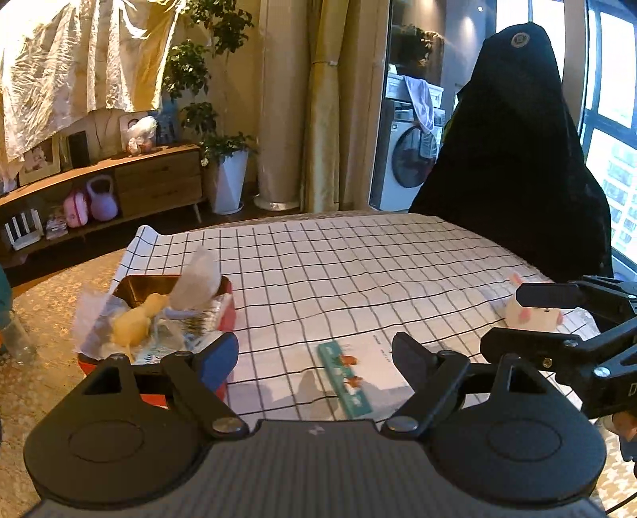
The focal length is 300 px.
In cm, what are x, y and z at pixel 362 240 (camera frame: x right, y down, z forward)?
(10.4, -5.7, 66.4)

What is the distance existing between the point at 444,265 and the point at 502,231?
11.95 inches

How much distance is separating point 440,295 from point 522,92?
2.293ft

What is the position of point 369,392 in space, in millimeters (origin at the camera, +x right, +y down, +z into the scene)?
(61, 144, 315)

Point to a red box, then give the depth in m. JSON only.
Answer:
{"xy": [225, 315], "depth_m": 0.358}

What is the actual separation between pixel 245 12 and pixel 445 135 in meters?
1.33

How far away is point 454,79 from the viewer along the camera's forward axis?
1916mm

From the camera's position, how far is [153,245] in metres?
0.59

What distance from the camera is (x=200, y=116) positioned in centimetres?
154.3

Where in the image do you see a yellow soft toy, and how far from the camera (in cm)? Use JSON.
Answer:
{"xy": [133, 319], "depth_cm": 32.0}

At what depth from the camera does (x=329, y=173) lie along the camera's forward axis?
1745 millimetres

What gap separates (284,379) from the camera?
0.35 m

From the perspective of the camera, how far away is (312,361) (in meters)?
0.37

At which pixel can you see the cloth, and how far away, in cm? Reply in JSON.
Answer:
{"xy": [358, 271], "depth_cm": 55.8}

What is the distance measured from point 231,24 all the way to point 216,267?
5.456 ft

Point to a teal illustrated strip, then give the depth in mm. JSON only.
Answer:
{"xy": [344, 375], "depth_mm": 335}

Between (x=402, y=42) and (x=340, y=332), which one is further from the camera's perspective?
(x=402, y=42)

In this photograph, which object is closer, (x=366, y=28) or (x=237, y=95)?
(x=366, y=28)

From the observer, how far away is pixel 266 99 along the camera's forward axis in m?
1.57

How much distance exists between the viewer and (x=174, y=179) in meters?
1.51

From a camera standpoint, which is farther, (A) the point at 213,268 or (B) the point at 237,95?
(B) the point at 237,95
